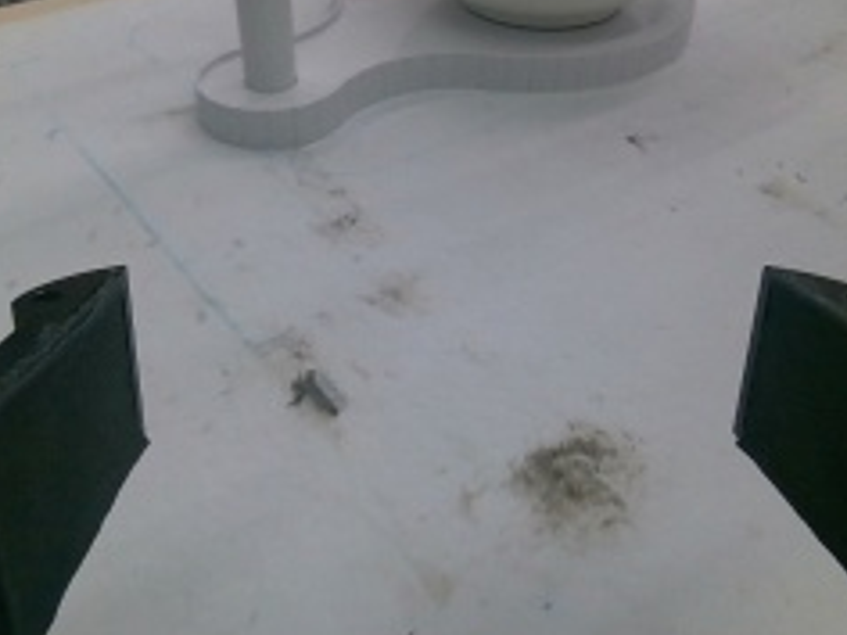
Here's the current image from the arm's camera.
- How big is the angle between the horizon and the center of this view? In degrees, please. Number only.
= 43
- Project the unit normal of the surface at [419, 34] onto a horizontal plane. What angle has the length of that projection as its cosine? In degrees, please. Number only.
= 89
